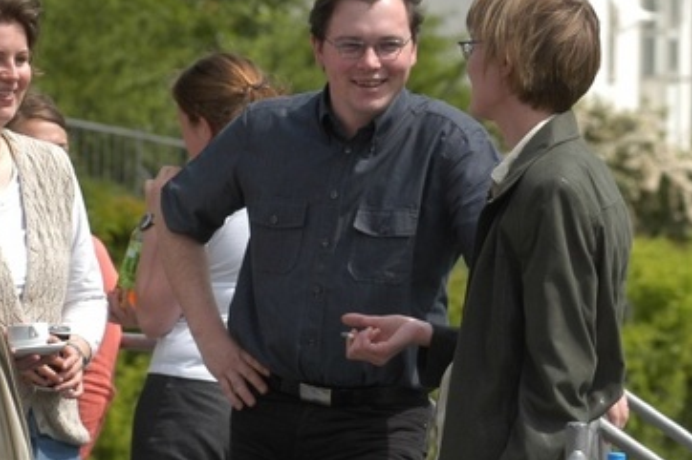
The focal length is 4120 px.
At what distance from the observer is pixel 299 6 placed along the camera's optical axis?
50797 millimetres

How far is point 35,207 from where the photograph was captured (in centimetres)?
905

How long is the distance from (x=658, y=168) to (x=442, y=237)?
44793 millimetres

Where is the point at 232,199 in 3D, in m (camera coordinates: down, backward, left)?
(-0.06, -8.69, 0.24)

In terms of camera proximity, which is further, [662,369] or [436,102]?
[662,369]

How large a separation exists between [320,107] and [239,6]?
40479mm

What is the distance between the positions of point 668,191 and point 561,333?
154ft

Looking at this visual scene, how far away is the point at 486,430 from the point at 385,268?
823mm

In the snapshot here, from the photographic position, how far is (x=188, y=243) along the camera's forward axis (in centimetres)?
883

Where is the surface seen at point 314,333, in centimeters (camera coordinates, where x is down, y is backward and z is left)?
(21, -831, 6)

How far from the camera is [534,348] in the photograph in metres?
7.37

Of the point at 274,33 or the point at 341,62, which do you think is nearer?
the point at 341,62

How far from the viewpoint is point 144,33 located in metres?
40.5

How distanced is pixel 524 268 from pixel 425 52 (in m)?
38.8

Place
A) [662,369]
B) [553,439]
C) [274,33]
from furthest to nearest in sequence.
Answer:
[274,33] → [662,369] → [553,439]

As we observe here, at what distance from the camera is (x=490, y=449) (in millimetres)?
7549

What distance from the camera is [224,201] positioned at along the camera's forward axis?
28.5 feet

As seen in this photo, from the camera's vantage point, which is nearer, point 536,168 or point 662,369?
point 536,168

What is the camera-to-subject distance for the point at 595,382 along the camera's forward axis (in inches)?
305

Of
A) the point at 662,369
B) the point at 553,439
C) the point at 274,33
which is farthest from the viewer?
the point at 274,33

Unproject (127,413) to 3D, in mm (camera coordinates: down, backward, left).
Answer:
(1070, -24022, 1277)

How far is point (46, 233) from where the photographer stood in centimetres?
906

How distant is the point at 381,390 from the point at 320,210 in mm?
385
